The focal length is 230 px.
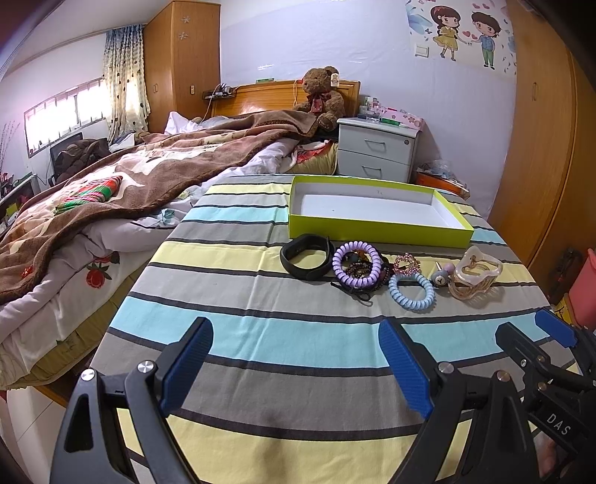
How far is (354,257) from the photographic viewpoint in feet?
0.811

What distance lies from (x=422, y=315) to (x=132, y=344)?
0.280 metres

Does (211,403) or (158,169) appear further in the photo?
(158,169)

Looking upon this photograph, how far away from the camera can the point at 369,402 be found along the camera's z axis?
13.6 centimetres

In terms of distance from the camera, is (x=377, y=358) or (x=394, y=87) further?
(x=394, y=87)

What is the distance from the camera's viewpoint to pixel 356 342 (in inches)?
7.01

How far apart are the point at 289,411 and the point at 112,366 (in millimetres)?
162

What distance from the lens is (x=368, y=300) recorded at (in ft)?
0.703

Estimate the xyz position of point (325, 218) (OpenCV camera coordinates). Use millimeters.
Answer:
(36, -45, 268)

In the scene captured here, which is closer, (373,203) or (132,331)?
(132,331)

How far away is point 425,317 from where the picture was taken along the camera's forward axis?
0.639ft

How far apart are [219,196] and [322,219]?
230 mm

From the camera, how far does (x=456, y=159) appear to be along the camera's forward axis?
111.0 cm

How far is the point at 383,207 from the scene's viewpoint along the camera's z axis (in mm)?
367

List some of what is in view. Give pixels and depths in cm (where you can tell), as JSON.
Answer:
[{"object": "empty lime-green box", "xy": [376, 225], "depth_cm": 26.8}, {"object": "grey nightstand", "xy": [376, 152], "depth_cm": 99.7}, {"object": "black band", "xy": [306, 256]}, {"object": "brown blanket", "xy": [149, 178], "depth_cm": 65.7}, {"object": "purple coil tie", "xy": [357, 264]}, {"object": "blue coil tie", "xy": [411, 292]}]

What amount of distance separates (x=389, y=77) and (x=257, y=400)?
66.46 inches

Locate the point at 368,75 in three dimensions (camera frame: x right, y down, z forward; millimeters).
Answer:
(491, -1208, 1122)

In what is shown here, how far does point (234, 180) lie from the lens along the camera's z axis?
1.533 ft
